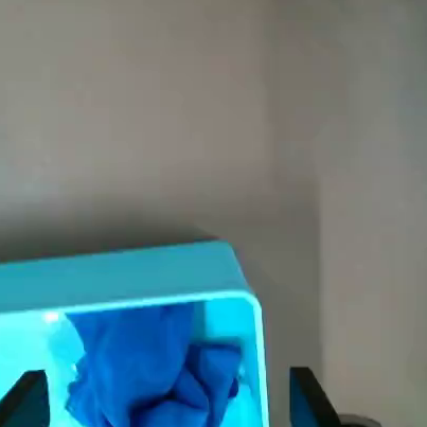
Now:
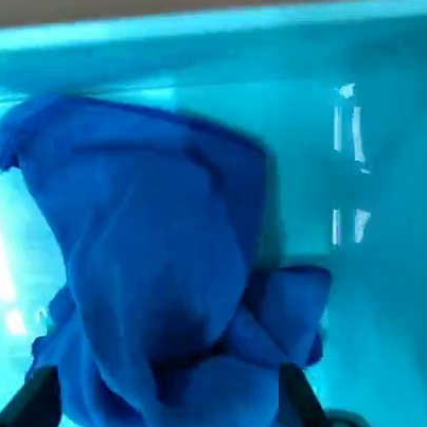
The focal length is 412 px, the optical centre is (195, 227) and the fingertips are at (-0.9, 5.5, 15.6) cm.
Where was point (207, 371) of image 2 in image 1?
[161, 410]
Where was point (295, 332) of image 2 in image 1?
[218, 381]
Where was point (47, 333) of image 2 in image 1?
[77, 380]
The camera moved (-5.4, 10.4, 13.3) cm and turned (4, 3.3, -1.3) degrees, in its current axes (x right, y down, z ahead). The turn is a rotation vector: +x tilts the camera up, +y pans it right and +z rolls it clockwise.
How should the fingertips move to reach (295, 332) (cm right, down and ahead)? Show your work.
Same point in image 1: (218, 381)
Lens distortion: small
Without the rotation = (218, 381) rotated by (-4, -3.3, 1.3) degrees = (191, 415)
Disparity in x = 191 - 295 = -104 px
Pixels from centre = 191 - 195 = -4 px
Depth = (focal length × move right - pixels from centre × move ahead) / disparity = (412 × (-5.4) - (-4) × 13.3) / (-104) = (-2224.8 - (-53.2)) / (-104) = -2171.6 / (-104) = 20.9 cm
Right of the camera = (x - centre x) × depth / focal length = (295 - 195) × 20.9 / 412 = 5.1 cm
Down from the camera = (y - centre y) × depth / focal length = (332 - 227) × 20.9 / 412 = 5.3 cm
From the fingertips = (right, down, depth) - fingertips = (5.1, 5.3, 20.9) - (-0.9, 5.5, 15.6) = (6.0, -0.2, 5.3) cm
Between the fingers? no
